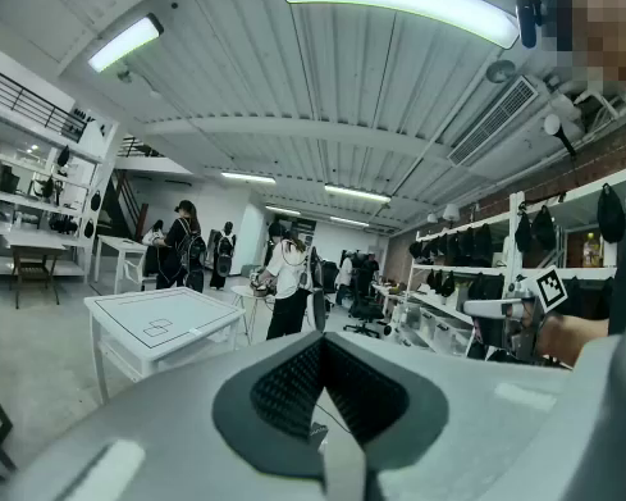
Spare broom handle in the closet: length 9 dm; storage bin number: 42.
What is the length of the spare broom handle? 9 dm
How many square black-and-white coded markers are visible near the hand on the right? There is one.
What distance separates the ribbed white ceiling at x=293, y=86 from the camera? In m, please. Roughly 1.61 meters
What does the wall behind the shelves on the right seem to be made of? Brick
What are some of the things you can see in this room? There are people, white tables, shelves with dark bags hanging from them, an office chair, a staircase and ceiling lights.
